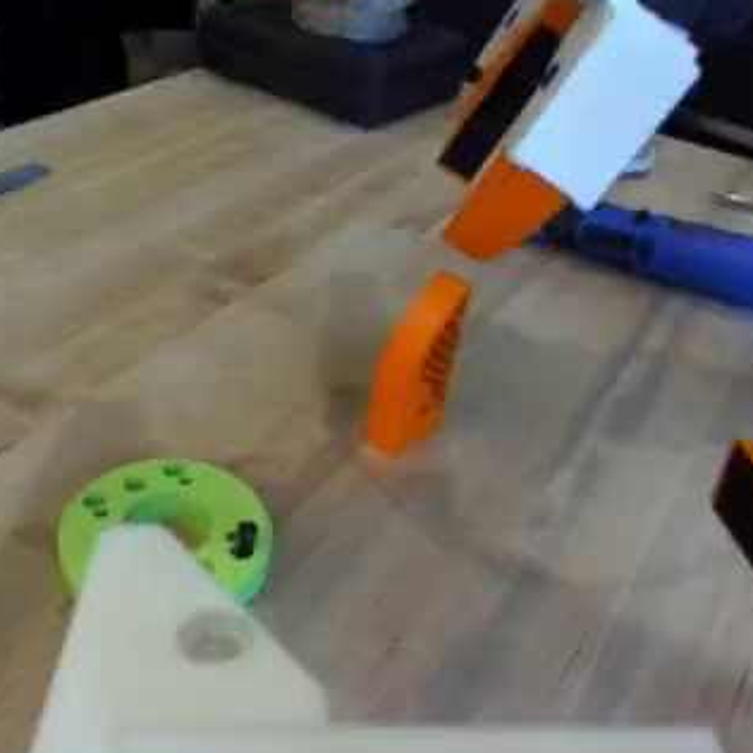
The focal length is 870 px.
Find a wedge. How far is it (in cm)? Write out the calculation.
Pixel: (414, 366)
Edges: (394, 454), (435, 272)
Apparent span = √((435 - 394)² + (454 - 272)²) = 187 px
Real span ≈ 9.4 cm
Distance from the camera = focal length × real span / apparent span = 870 × 9.4 / 187 = 43.7 cm
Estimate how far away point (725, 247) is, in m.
0.59
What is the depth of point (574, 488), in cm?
44.1
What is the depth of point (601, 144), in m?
0.31
